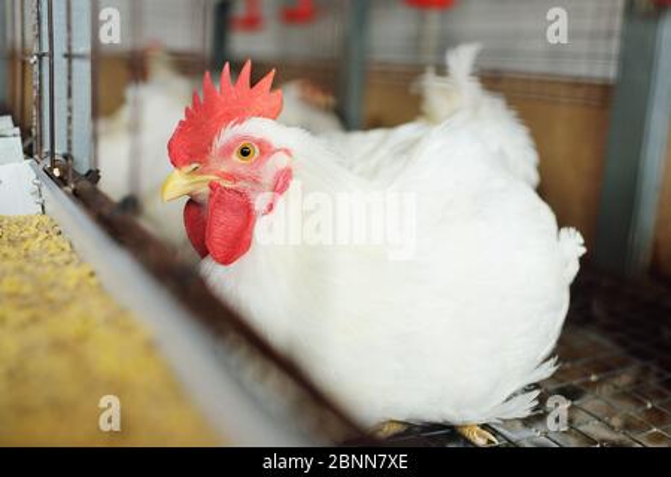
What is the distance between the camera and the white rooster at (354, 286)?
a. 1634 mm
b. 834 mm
b
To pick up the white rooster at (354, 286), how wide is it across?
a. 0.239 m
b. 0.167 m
a
